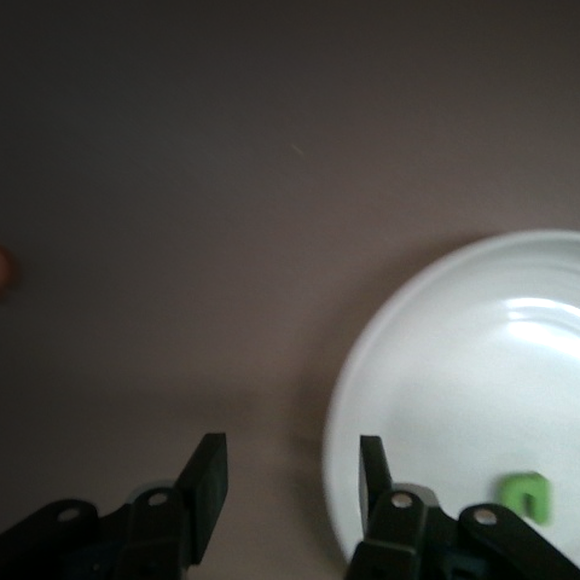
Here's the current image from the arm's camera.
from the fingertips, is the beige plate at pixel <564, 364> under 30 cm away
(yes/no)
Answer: yes
